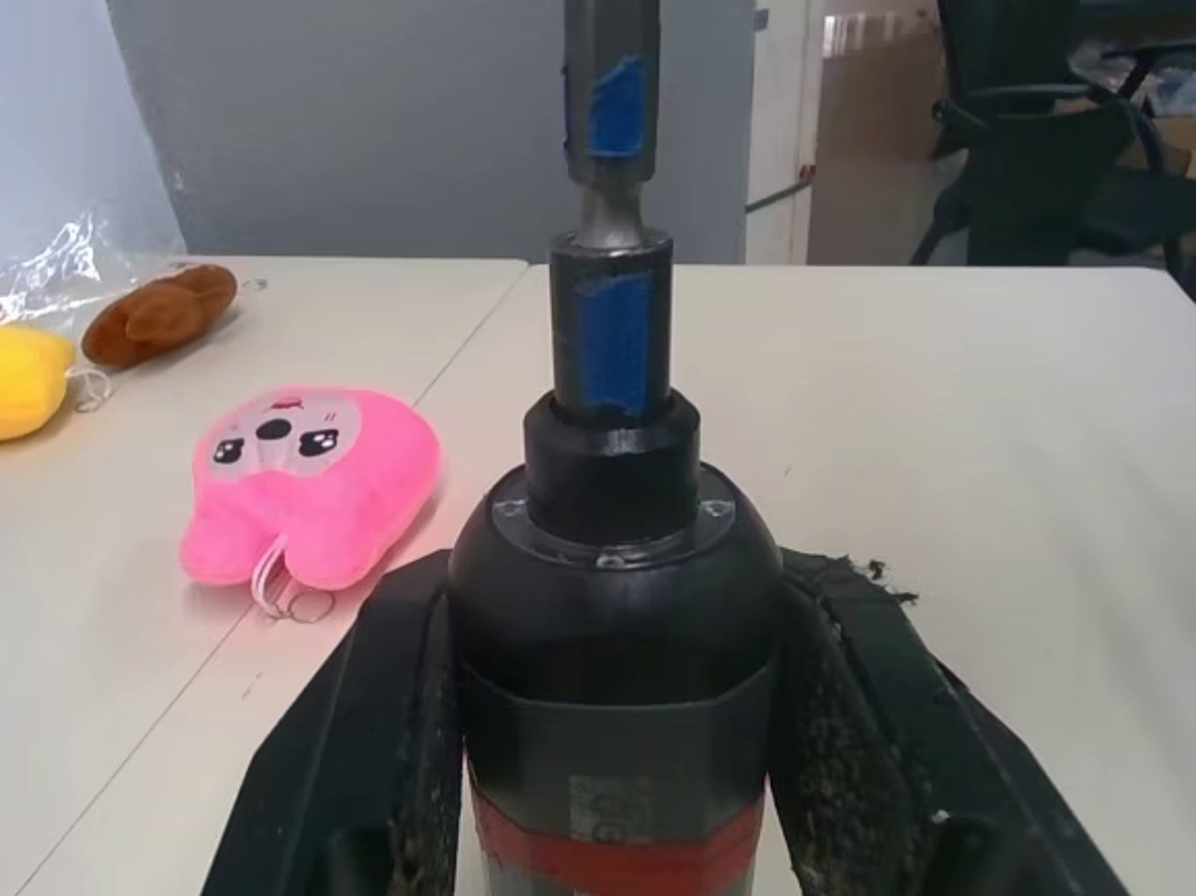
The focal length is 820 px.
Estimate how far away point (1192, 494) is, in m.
0.308
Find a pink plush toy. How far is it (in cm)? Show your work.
Location: (312, 475)
Edges: (194, 481), (429, 494)
Apparent span = √((429 − 194)² + (494 − 481)²) = 235 px
True span ≈ 8.4 cm
Depth = focal length × true span / apparent span = 820 × 8.4 / 235 = 29.3 cm
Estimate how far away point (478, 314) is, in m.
0.524
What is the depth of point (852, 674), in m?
0.067
